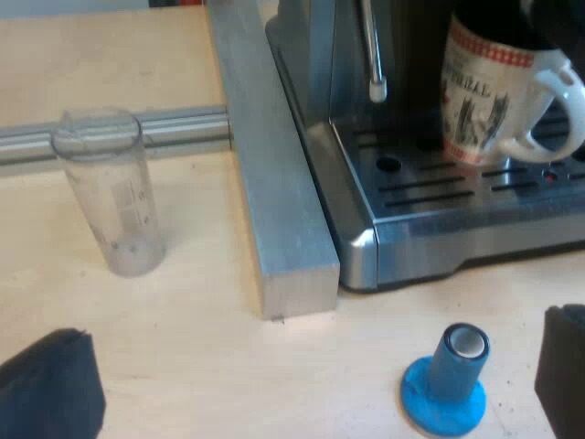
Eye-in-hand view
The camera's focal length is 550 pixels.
The camera's distance to the surface at <317, 392> comes out to 344 millimetres.
Between the surface at <422, 389> and the surface at <333, 106>, the more distant from the lens is the surface at <333, 106>.
The range from the camera to the surface at <227, 30> is 537 millimetres.
In this photo, of the surface at <515, 30> and the surface at <43, 130>, the more distant one is the surface at <43, 130>.
The range from the camera to the surface at <459, 120> is 381 millimetres.
